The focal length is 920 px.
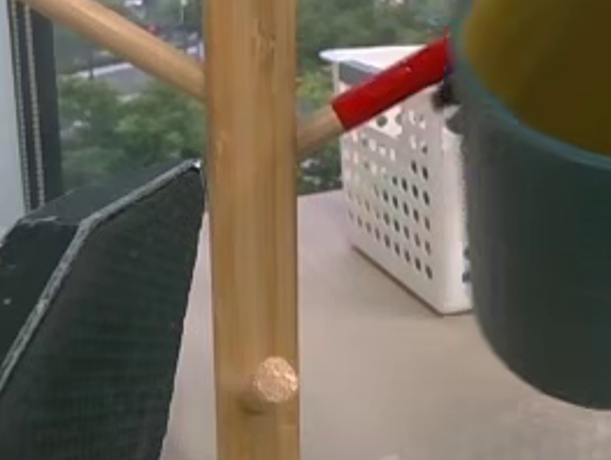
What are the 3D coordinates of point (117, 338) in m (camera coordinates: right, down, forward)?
(-0.015, 0.009, 0.080)

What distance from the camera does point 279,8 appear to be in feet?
0.675

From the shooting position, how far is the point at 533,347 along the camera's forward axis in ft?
0.727

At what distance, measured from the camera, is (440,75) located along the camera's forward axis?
0.217m

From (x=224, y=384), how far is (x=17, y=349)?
17.5 cm

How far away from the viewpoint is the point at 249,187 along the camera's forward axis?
216 millimetres

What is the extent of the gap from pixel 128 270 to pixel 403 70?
0.144 m

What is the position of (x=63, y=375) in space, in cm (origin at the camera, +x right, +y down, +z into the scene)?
(-1.7, 1.0, 7.1)

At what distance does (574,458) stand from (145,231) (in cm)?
36.6

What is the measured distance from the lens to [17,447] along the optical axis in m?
0.066

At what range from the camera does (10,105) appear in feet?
2.501

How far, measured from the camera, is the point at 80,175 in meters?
0.790

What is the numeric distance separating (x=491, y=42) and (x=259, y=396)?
0.335ft

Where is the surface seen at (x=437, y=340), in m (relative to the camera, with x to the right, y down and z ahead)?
(0.077, 0.063, 0.533)

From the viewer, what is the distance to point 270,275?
224mm

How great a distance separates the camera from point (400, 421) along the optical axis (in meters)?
0.453
